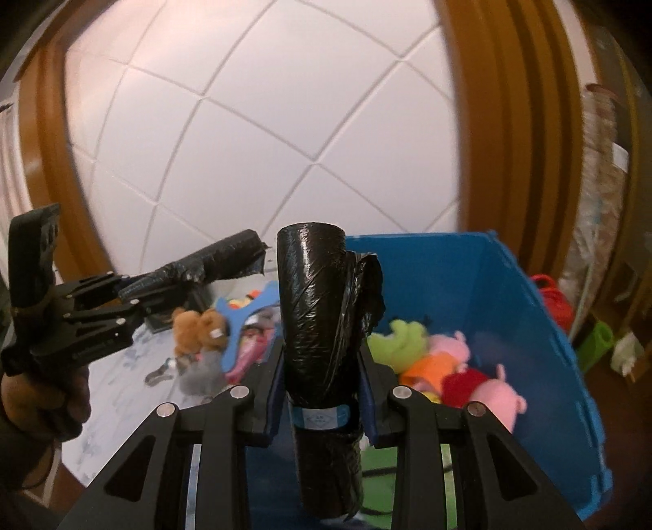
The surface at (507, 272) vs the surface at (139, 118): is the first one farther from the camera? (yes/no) No.
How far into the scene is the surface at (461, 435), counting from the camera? 2.4 in.
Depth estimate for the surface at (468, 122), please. 19.8 in.
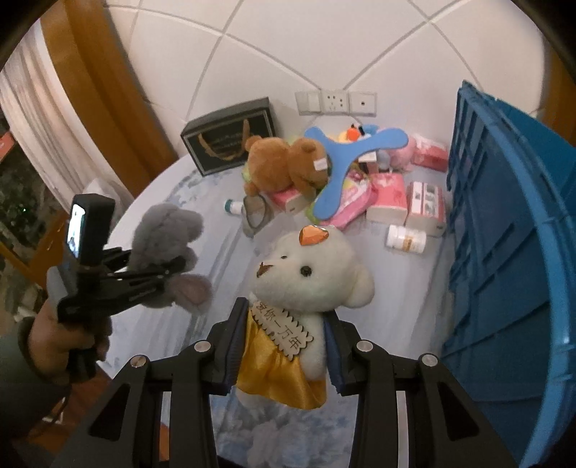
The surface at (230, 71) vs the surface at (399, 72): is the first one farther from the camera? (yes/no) Yes.
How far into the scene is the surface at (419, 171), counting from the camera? 20.1 in.
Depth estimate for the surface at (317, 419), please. 10.5 in.
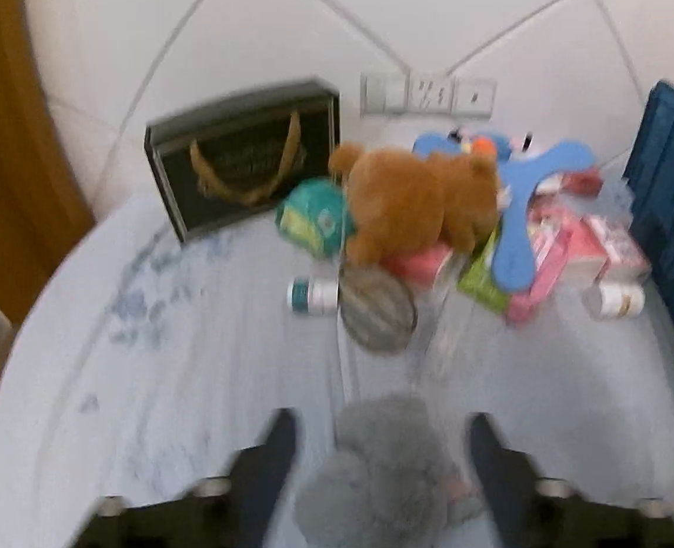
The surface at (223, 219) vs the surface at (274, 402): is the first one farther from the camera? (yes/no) Yes.
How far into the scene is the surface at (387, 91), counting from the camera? 23.9 in.
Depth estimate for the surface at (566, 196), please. 23.8 in.
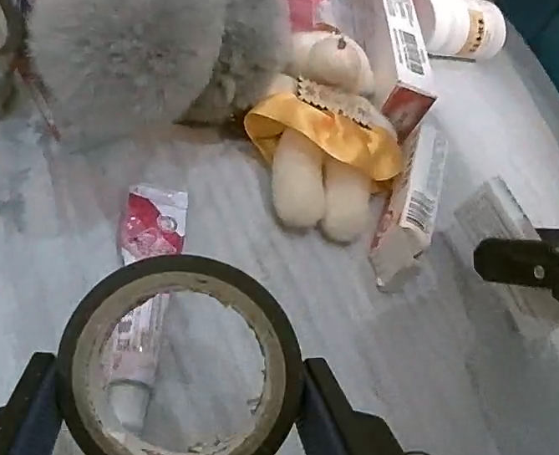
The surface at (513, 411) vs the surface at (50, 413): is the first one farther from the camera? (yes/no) Yes.
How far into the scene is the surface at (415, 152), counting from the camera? 9.3 in.
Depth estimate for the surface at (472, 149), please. 11.8 in.
